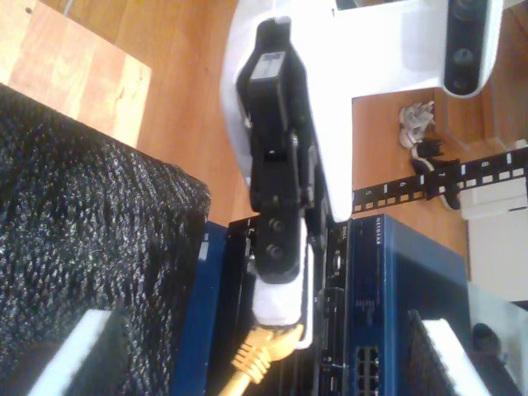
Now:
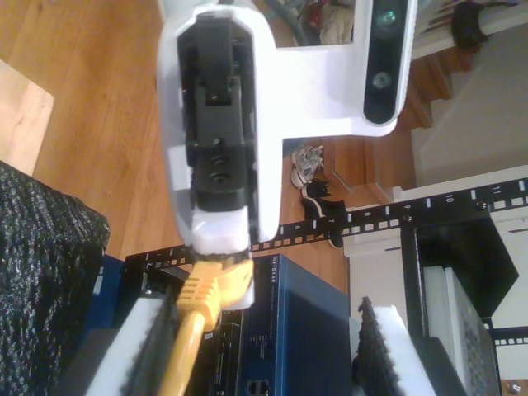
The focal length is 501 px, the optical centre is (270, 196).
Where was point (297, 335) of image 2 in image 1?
[408, 300]
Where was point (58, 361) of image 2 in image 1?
[169, 325]
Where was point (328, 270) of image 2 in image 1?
[444, 233]
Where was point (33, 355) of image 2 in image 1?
[144, 320]
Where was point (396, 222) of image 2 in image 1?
[520, 171]
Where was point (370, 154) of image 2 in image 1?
[489, 106]
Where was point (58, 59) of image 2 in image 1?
[161, 37]
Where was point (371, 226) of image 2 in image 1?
[490, 178]
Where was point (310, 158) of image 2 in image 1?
[420, 116]
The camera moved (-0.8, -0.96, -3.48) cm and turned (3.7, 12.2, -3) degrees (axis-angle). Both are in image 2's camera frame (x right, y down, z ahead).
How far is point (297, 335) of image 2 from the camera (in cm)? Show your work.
Match in image 1: (408, 300)
Lens distortion: small
Without the rotation = (408, 300) rotated by (-3.7, -12.2, 3) degrees = (293, 334)
Shift in x = 293 - 297 = -4 px, too small to triangulate
Depth ~ 61.1 cm
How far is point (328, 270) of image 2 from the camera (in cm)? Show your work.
Match in image 1: (444, 233)
Lens distortion: small
Without the rotation = (444, 233) rotated by (-3.7, -12.2, 3) degrees = (329, 269)
Shift in x = 329 - 328 = 1 px, too small to triangulate
Depth ~ 441.8 cm
